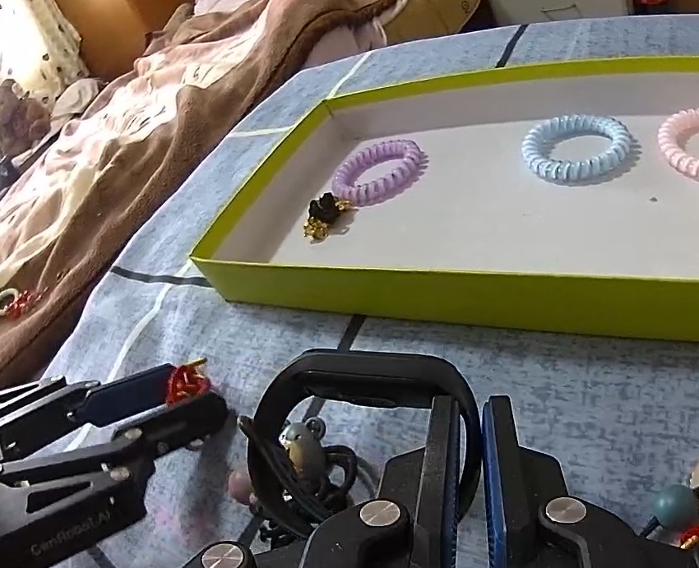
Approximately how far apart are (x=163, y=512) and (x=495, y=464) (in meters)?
0.168

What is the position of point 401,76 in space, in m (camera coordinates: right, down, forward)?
(0.036, -0.166, 0.380)

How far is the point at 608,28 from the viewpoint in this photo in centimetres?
29.7

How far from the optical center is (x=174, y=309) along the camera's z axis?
11.46 inches

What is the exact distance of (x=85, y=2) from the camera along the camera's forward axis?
6.593 feet

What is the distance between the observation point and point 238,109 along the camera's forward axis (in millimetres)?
751

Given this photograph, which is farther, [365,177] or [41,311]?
[41,311]

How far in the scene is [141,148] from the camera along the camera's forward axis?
80.2 cm

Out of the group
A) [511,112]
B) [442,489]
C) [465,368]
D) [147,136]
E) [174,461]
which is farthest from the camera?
[147,136]

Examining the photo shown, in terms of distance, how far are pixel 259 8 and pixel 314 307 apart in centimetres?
138.8

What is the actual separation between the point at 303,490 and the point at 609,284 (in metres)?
0.102

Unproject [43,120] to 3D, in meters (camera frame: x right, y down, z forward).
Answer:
(-1.622, -0.807, 2.169)

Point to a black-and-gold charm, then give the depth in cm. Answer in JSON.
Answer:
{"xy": [326, 215], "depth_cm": 26.3}

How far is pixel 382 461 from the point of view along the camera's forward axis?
0.163m

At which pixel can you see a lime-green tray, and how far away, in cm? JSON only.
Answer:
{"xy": [519, 302], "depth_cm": 15.7}

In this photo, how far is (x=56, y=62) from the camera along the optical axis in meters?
2.218

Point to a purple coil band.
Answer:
[381, 168]

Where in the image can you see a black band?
[371, 384]

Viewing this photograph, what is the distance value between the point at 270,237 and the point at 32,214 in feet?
2.671

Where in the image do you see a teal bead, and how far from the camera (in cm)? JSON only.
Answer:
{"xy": [675, 507], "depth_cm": 10.1}

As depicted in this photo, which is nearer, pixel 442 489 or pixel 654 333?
pixel 442 489

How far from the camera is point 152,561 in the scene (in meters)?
0.178
